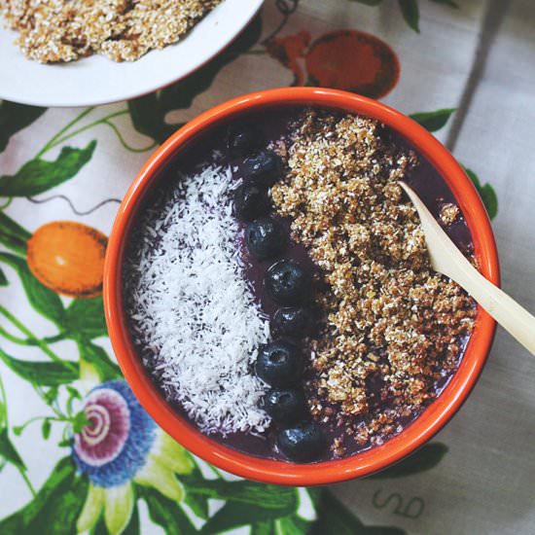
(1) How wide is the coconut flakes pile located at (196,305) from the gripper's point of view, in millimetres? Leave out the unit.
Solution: 42
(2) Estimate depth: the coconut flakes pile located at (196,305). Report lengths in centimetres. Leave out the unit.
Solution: 33.8
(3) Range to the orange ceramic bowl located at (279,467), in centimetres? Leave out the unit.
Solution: 33.5
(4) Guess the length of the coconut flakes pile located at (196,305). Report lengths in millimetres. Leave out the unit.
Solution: 86
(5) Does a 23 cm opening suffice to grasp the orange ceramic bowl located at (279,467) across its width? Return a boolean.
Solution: True
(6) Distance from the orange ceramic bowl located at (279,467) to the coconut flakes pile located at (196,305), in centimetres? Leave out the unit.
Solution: 6.1
